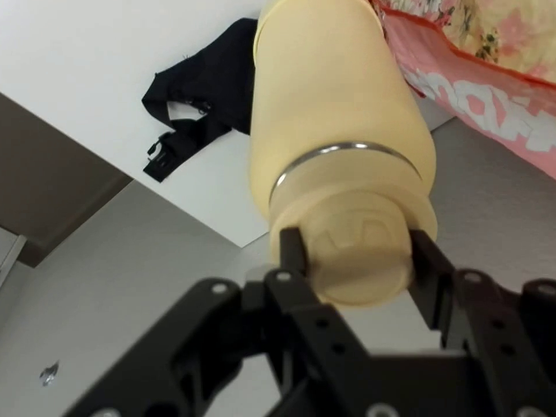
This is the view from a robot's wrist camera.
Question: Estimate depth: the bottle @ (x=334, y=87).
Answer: approx. 19.3 centimetres

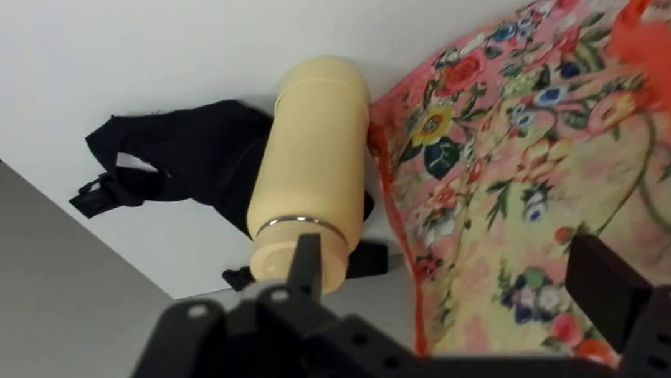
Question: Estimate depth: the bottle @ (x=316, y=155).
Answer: approx. 36.0 centimetres

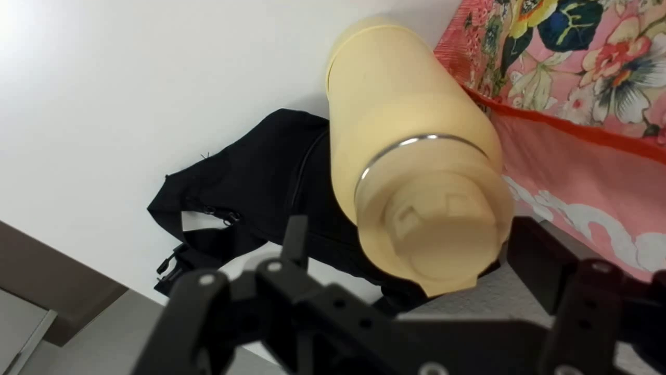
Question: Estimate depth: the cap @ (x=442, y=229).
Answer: approx. 13.8 centimetres

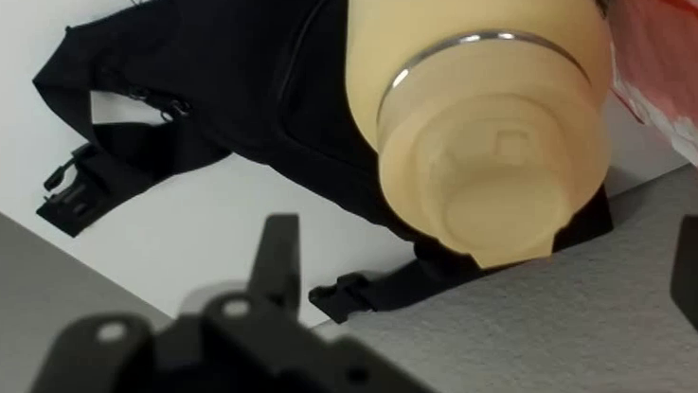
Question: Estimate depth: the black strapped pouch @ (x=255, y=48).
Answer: approx. 38.5 centimetres

